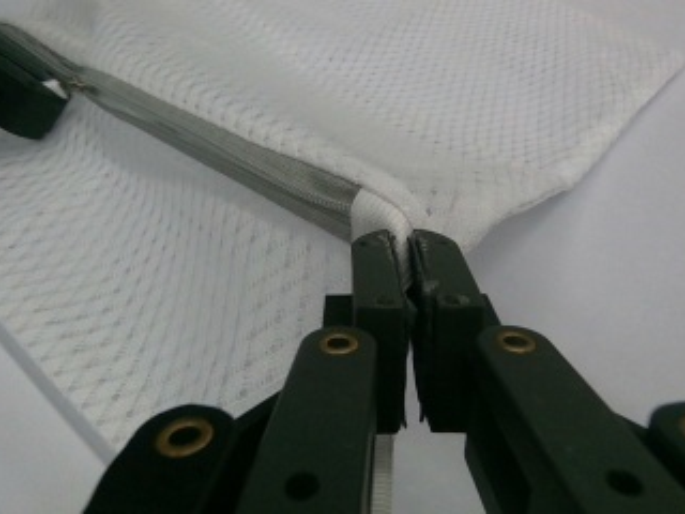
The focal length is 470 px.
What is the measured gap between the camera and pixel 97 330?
0.540ft

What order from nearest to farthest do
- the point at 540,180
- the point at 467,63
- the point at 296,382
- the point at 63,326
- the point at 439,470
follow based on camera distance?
the point at 296,382, the point at 439,470, the point at 63,326, the point at 540,180, the point at 467,63

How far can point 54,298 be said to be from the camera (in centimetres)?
17.3

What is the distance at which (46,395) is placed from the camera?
6.00 inches

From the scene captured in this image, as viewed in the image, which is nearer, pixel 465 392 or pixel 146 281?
pixel 465 392

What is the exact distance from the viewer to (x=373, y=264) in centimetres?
9.0

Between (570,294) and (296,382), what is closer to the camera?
(296,382)

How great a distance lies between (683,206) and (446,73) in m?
0.137

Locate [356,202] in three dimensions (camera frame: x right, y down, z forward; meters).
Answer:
(0.004, -0.015, 0.129)

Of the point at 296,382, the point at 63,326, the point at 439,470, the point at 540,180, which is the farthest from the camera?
the point at 540,180

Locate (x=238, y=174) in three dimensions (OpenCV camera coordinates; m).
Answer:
(-0.039, -0.031, 0.180)

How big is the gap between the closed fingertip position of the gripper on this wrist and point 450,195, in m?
0.075

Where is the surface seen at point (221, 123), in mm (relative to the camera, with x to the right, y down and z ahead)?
(-44, -49, 175)

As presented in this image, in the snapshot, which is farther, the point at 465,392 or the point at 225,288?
the point at 225,288

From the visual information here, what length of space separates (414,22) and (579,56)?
10.3cm

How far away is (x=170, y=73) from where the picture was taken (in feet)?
0.642

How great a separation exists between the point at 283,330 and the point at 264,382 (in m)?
0.018

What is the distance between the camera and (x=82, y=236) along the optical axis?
0.190 m

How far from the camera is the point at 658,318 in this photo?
0.164 meters

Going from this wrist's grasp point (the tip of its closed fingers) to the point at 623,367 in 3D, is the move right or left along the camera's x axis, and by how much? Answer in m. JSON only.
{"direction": "right", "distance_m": 0.080}

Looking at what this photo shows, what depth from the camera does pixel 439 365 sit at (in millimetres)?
77

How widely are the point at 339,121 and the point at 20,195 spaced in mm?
141

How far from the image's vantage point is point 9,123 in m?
0.188

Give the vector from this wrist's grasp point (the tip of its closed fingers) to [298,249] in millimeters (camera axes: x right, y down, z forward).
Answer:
(-32, -9, 55)

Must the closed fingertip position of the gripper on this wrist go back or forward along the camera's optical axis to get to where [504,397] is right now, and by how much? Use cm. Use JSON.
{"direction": "back", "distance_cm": 5.1}

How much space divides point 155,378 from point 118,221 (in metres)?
0.076

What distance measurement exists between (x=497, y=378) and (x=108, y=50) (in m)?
0.222
